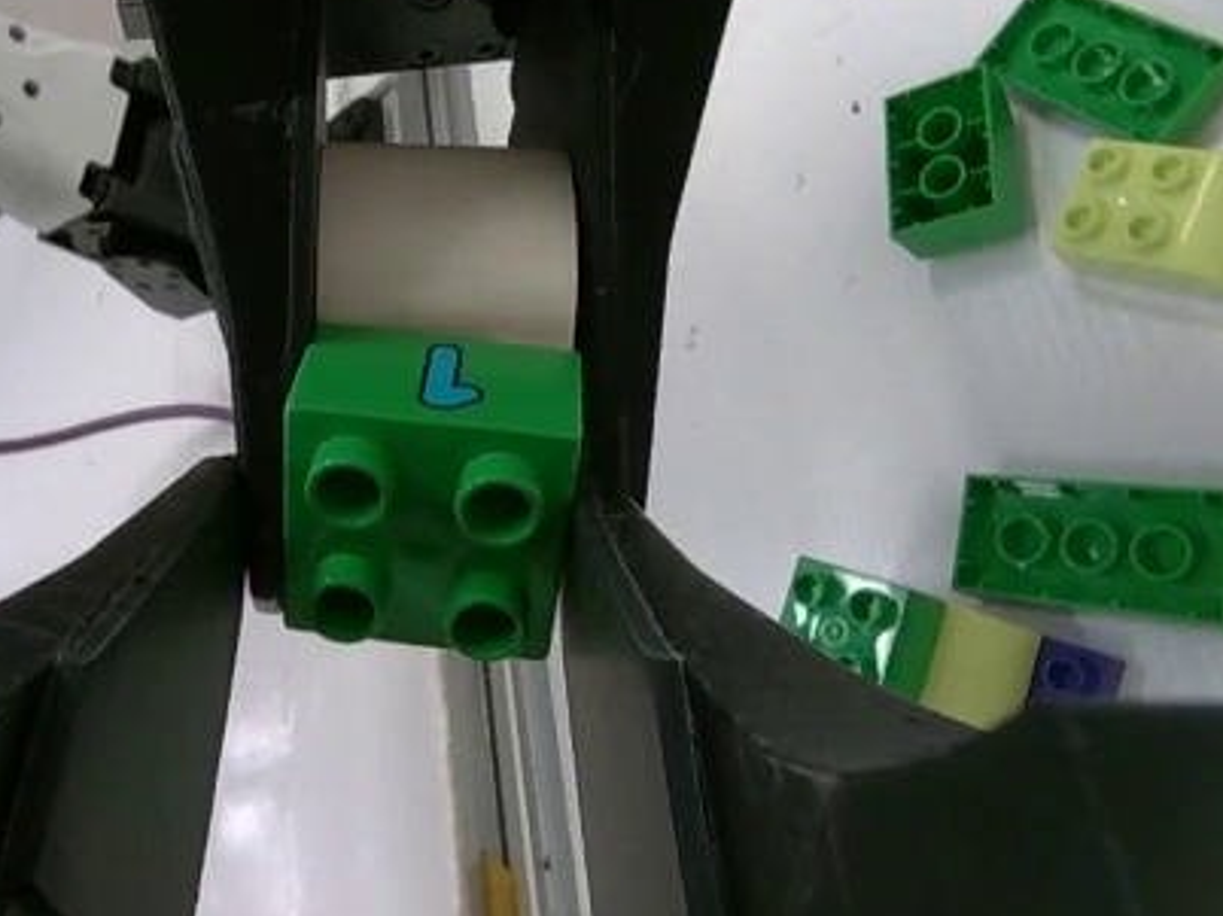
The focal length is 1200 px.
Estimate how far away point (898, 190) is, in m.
0.347
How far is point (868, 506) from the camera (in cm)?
34.4
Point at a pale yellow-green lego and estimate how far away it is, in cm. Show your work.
Position in the image: (1184, 220)
Opposite edges: (1169, 286), (1196, 151)
Span in the image = sqrt((1196 - 1169)^2 + (286 - 151)^2) = 138 px
True span: about 3.4 cm
Distance = focal length * true span / span in the image = 1200 * 3.4 / 138 = 29.6 cm
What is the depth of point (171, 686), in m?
0.079
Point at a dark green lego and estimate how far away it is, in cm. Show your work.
Position in the image: (433, 448)
Opposite edges: (406, 640), (445, 338)
Span in the image = sqrt((445 - 406)^2 + (640 - 338)^2) = 305 px
True span: about 3.5 cm
Distance = focal length * true span / span in the image = 1200 * 3.5 / 305 = 13.8 cm
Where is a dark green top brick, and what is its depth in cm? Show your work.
Position in the image: (1048, 543)
Opposite edges: (1098, 609), (1107, 485)
Span in the image = sqrt((1107 - 1098)^2 + (609 - 485)^2) = 124 px
True span: about 3.0 cm
Distance = focal length * true span / span in the image = 1200 * 3.0 / 124 = 29.0 cm
